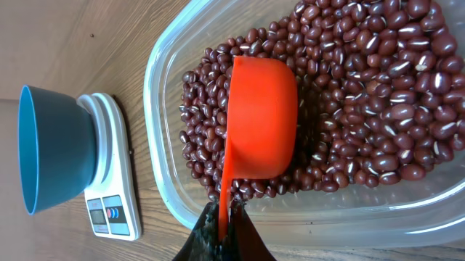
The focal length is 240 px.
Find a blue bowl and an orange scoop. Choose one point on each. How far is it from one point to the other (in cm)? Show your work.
Blue bowl: at (57, 148), depth ≈ 26.1 cm
Orange scoop: at (262, 104), depth ≈ 9.3 cm
Difference in the image plane ≈ 20.8 cm
Depth difference = 26.1 − 9.3 = 16.8 cm
Total distance = √(difference in the image plane² + depth difference²) = √(20.8² + 16.8²) = 26.7 cm
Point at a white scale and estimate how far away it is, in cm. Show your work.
Location: (110, 196)
Edges: (94, 93), (117, 238)
Size in the image = √((117 − 94)² + (238 − 93)²) = 147 px
Physical size ≈ 21.1 cm
Distance from the camera = focal length × physical size ÷ size in the image = 240 × 21.1 ÷ 147 = 34.4 cm
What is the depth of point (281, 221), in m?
0.170
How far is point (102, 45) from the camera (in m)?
0.399
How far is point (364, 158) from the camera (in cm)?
10.1
